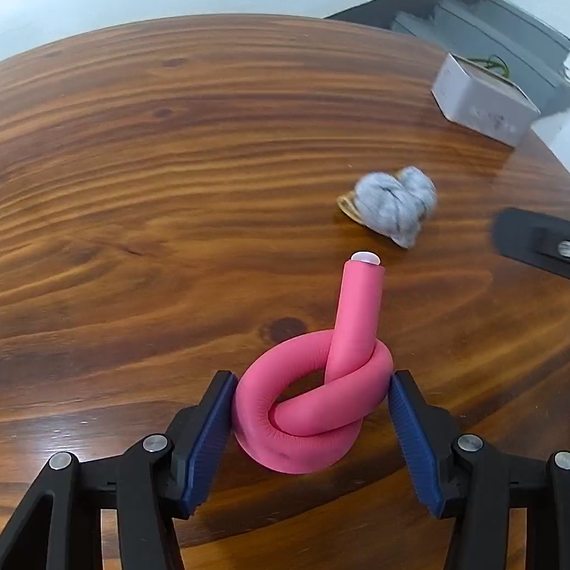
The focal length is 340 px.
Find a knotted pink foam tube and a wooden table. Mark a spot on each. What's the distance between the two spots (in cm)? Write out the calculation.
Knotted pink foam tube: at (316, 409), depth ~ 10.4 cm
Wooden table: at (88, 211), depth ~ 16.8 cm
Gap across the image ~ 16.1 cm
Depth gap = 16.8 - 10.4 = 6.4 cm
Distance = sqrt(gap across the image**2 + depth gap**2) = sqrt(16.1**2 + 6.4**2) = 17.3 cm
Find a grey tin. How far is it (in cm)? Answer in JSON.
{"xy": [481, 104], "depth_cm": 28.7}
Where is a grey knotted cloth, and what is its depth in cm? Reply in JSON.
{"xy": [396, 206], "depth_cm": 17.0}
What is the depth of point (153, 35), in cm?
31.0
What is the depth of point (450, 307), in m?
0.187
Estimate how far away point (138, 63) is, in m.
0.266
